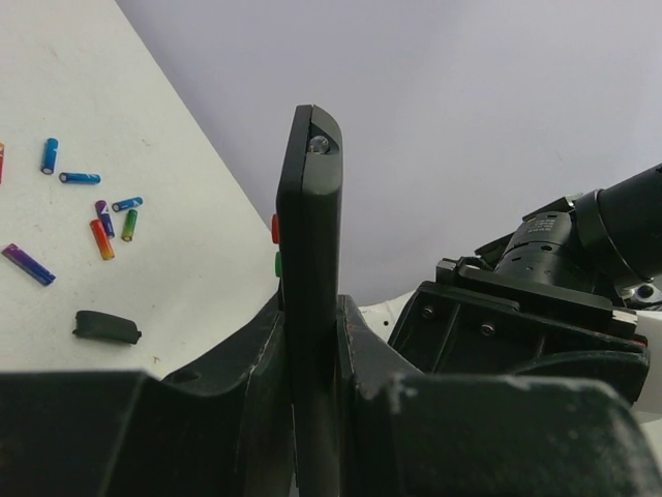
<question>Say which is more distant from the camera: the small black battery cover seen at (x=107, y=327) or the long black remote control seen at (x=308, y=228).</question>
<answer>The small black battery cover.</answer>
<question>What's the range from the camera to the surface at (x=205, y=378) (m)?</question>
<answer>0.072 m.</answer>
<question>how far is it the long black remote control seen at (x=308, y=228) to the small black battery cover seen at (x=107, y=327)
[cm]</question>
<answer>35.5 cm.</answer>
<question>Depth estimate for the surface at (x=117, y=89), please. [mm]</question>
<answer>561 mm.</answer>
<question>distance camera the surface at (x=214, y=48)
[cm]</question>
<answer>70.8 cm.</answer>
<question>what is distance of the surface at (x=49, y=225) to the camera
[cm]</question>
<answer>37.4 cm.</answer>
